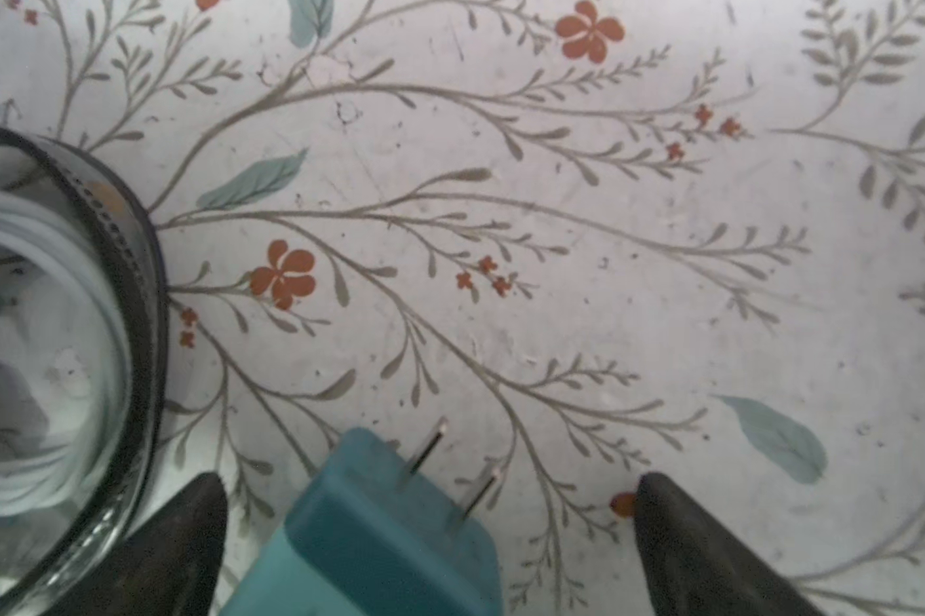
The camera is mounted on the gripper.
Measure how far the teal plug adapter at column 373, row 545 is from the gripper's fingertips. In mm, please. 23 millimeters.
